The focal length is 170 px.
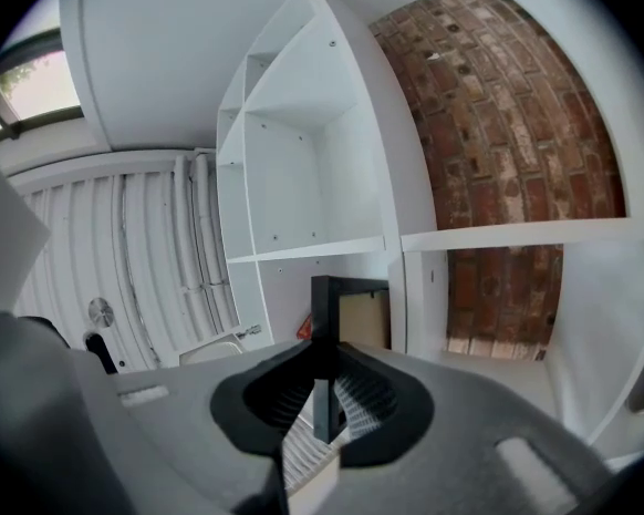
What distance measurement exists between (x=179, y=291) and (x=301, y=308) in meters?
1.47

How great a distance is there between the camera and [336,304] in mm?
109

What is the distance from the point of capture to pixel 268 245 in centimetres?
40.5

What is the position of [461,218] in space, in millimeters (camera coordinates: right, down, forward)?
(328, -93, 321)

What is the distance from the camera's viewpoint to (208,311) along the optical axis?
3.594ft

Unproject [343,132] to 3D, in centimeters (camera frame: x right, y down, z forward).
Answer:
(6.4, -37.4, 43.3)

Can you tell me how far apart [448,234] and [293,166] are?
471 millimetres

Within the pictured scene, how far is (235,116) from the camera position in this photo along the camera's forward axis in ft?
1.99

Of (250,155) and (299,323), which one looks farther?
(299,323)

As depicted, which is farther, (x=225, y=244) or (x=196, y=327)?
(x=196, y=327)

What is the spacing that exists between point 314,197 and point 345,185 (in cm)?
10.7

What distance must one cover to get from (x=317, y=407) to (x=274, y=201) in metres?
0.43

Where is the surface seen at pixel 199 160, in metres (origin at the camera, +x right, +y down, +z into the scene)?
(-0.945, -0.761, 1.025)

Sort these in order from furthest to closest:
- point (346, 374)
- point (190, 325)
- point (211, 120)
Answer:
point (190, 325), point (211, 120), point (346, 374)

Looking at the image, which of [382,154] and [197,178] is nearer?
[382,154]

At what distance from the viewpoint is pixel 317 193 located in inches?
20.58

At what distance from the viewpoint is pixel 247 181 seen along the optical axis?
36.9cm

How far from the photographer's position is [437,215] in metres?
0.36

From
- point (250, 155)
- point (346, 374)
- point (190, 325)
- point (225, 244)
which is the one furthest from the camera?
point (190, 325)

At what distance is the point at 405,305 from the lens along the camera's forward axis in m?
0.15

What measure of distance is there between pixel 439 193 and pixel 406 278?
0.34m

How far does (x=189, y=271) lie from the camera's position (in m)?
0.99

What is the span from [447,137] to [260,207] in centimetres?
49.6
